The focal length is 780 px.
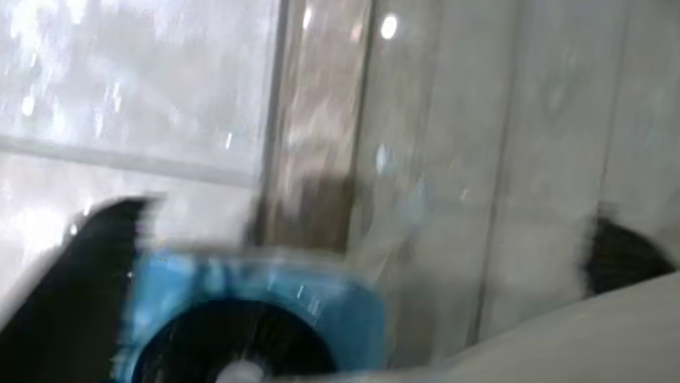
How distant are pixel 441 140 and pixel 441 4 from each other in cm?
7.2

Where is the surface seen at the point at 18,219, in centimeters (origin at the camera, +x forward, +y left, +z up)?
(41.6, 17.8, -1.5)

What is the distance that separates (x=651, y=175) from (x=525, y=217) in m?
0.078

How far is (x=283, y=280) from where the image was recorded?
274mm

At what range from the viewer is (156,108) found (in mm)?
434

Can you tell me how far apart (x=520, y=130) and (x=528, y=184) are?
29 millimetres

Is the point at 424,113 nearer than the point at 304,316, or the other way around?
the point at 304,316

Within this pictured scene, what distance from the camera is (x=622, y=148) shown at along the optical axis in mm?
448

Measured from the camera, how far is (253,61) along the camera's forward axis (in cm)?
44.7

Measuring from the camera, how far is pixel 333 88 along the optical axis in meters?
0.420

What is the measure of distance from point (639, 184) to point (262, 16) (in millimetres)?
232

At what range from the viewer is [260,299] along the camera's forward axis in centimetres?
27.3

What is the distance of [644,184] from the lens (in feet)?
1.478

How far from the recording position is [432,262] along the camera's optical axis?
1.396 feet

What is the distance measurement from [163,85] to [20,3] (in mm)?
89

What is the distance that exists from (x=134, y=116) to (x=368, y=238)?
147 millimetres

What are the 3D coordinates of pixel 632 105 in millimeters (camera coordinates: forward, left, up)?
(452, -161, 47)

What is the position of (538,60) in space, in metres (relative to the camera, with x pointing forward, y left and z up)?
(0.440, -0.106, 0.070)

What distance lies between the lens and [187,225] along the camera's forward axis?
1.421 ft
